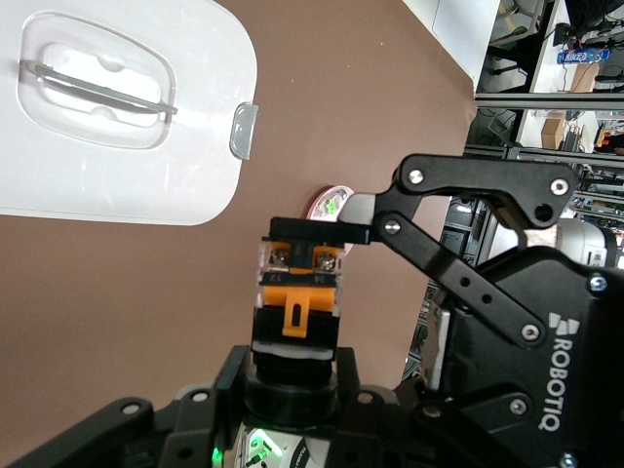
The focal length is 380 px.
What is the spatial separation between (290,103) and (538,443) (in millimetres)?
636

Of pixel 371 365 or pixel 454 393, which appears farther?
pixel 371 365

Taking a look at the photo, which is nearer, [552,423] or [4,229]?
[552,423]

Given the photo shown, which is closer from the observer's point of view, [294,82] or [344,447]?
[344,447]

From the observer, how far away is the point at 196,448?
0.286 feet

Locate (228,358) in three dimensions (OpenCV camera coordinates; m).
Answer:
(-0.034, 0.047, 0.148)

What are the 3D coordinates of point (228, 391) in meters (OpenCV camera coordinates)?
(-0.029, 0.051, 0.125)

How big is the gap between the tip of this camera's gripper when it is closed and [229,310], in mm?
555

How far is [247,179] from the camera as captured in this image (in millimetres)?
649

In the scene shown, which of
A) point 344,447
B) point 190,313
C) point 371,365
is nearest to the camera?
point 344,447

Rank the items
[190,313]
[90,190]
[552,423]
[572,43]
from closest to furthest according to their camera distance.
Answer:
[552,423], [90,190], [190,313], [572,43]

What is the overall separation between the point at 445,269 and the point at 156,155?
322 millimetres

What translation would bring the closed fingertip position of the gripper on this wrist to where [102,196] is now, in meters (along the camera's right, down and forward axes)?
(-0.187, -0.101, 0.184)

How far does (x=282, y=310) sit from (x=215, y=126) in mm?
336

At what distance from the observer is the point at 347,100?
790 millimetres

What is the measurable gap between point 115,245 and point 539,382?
1.693ft

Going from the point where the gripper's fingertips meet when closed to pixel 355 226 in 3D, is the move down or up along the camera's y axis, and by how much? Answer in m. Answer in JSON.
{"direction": "up", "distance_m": 0.067}

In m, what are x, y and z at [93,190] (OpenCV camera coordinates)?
(-0.202, -0.043, 0.341)

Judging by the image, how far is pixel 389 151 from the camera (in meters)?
0.955

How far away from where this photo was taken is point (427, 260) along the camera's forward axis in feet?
0.502

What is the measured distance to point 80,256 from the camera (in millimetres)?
485

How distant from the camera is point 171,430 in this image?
0.347ft

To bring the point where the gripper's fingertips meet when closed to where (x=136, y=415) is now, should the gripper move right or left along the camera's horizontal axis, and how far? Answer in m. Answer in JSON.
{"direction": "left", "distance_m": 0.040}

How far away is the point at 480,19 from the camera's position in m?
1.154

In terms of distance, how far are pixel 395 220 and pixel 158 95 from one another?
1.007 ft

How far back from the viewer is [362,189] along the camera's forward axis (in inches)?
35.83

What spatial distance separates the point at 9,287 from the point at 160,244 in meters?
0.184
